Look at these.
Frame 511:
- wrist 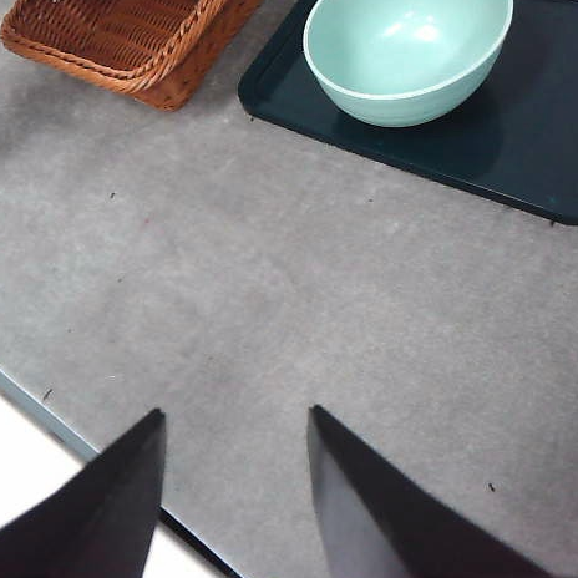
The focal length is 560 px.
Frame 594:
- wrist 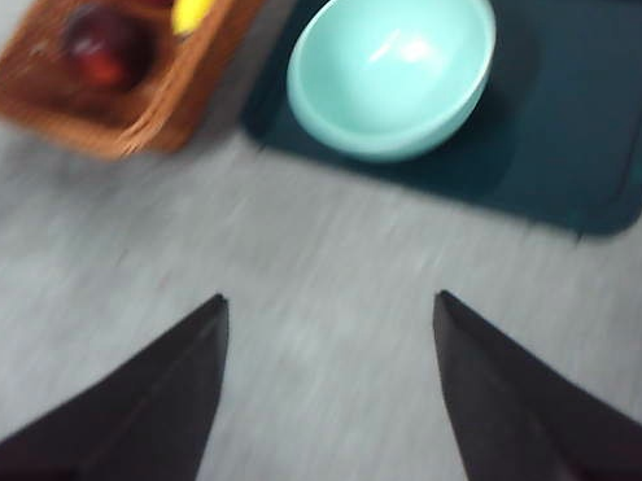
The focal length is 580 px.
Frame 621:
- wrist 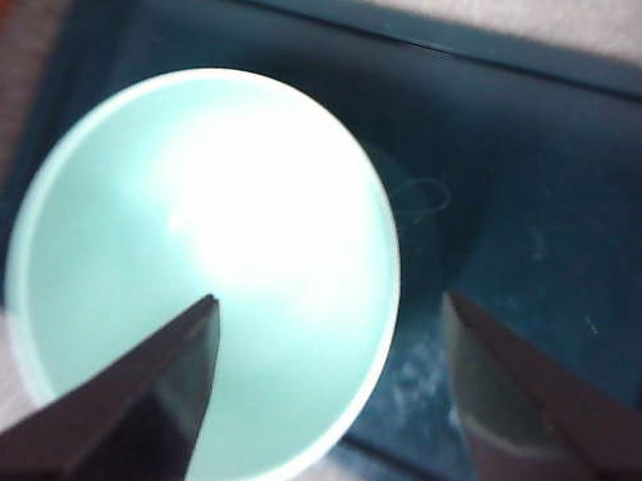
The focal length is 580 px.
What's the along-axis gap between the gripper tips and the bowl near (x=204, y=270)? The forward offset of the bowl near (x=204, y=270) from the gripper's fingertips along the gripper's axis is 0.090 m.
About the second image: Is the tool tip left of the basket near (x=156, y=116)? nope
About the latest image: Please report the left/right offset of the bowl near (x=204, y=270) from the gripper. The sideways correction needed to align the end effector with the bowl near (x=204, y=270) is 0.048 m to the left.
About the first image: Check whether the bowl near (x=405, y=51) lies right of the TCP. yep
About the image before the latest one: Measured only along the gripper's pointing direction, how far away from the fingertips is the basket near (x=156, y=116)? Along the tool axis, the basket near (x=156, y=116) sits beyond the tool tip by 0.265 m.
